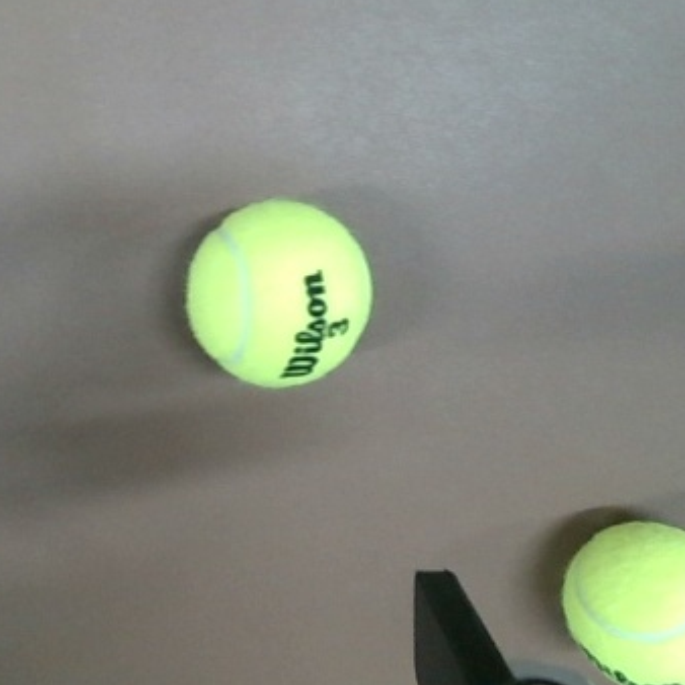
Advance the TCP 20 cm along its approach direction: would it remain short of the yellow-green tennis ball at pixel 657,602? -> no
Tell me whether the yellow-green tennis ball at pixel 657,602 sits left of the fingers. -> no
